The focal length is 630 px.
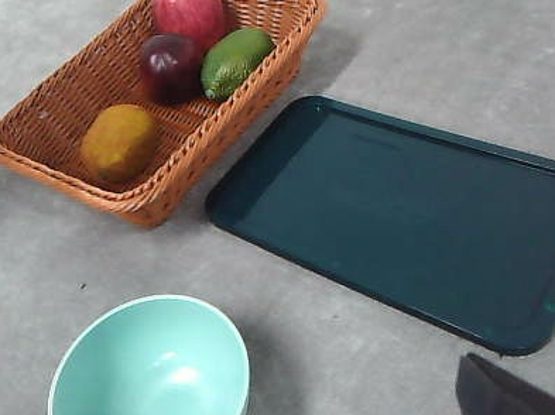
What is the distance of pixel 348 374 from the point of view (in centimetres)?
40.5

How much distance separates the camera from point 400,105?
0.563 m

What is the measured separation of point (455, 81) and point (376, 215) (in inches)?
6.56

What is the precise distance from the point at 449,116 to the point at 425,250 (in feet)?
0.471

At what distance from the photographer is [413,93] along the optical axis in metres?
0.571

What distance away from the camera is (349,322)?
429 mm

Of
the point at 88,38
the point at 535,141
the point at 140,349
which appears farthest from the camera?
the point at 88,38

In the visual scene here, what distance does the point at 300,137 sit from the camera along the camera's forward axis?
55.1 cm

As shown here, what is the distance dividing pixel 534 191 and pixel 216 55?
0.278 meters

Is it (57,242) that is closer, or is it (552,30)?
(57,242)

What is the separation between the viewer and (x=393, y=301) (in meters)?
0.423

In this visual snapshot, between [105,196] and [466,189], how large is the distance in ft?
0.873

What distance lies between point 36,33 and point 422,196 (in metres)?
0.517

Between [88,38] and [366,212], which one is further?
[88,38]

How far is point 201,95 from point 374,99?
15.8 centimetres

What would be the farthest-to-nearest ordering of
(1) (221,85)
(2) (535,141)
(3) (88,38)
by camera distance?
(3) (88,38) > (1) (221,85) > (2) (535,141)

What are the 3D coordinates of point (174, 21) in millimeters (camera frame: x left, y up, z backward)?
(97, 175, -598)

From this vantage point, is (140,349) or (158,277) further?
(158,277)

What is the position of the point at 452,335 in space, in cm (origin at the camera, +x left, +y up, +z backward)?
(-11.0, -8.1, -41.2)

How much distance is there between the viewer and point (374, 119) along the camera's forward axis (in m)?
0.547

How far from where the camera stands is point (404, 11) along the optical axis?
0.653 m

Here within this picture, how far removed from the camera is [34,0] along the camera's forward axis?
80.5 cm

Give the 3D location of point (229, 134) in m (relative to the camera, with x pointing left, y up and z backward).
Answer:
(0.041, 0.061, -0.536)
